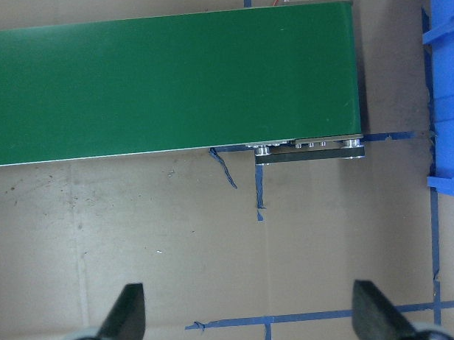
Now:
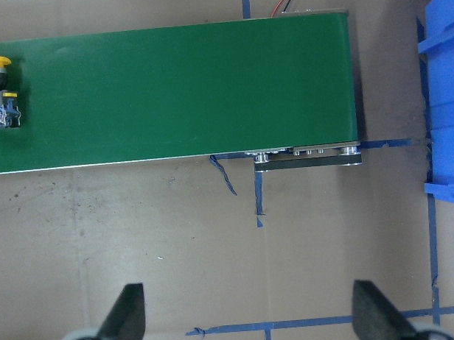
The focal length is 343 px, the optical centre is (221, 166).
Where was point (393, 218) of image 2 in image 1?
[395, 211]
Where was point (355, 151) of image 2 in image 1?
[358, 144]
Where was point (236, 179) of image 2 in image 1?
[236, 173]
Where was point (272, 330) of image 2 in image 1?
[272, 324]
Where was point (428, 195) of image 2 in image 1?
[431, 188]
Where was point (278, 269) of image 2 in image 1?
[279, 263]
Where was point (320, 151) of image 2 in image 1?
[323, 143]
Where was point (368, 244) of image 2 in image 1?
[370, 238]
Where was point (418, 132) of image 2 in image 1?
[421, 124]
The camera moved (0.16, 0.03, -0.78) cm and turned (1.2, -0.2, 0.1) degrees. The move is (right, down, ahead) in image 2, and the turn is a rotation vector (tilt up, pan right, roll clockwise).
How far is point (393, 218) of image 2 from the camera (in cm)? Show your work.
Match in image 1: (395, 211)
Lens distortion: small
Corrected for the turn = (395, 211) rotated by (-1.2, 0.2, -0.1) degrees = (397, 218)
Shift in x = 397 - 393 = 4 px, too small to triangulate
Depth by eye ≈ 47.4 cm
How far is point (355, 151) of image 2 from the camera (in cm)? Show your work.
Match in image 1: (358, 144)
Lens distortion: small
Corrected for the turn = (358, 144) rotated by (-1.2, 0.2, -0.1) degrees = (359, 151)
Shift in x = 359 - 355 = 4 px, too small to triangulate
Depth by eye ≈ 39.8 cm
